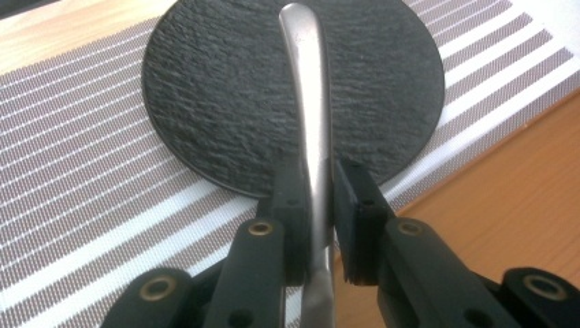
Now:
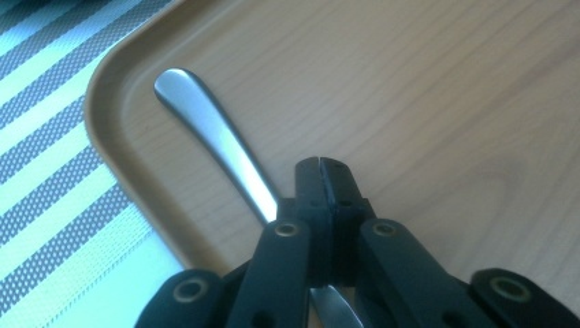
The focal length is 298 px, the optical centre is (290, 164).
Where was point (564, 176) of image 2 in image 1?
out of view
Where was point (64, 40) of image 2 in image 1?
hidden
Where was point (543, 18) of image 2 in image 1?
out of view
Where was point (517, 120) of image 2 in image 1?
out of view
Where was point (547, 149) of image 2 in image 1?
out of view
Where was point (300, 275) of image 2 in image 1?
on the gripper
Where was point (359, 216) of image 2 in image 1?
on the gripper
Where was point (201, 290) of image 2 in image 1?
on the gripper
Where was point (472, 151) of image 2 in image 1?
out of view
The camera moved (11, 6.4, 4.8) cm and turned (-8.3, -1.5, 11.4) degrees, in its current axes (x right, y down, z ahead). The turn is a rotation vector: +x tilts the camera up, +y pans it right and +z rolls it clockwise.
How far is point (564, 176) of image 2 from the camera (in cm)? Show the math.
Match in image 1: out of view, so can't triangulate
Depth: about 11.1 cm
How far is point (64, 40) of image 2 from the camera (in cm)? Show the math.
Match in image 1: hidden, so can't triangulate
Depth: about 13.9 cm
